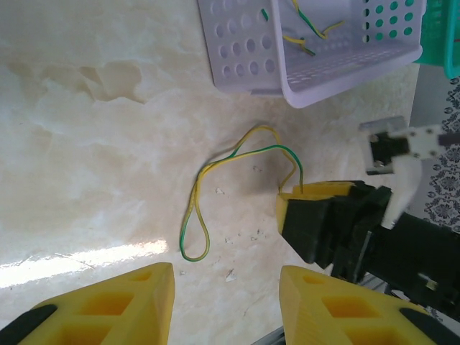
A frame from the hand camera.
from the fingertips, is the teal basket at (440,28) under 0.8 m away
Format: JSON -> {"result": true}
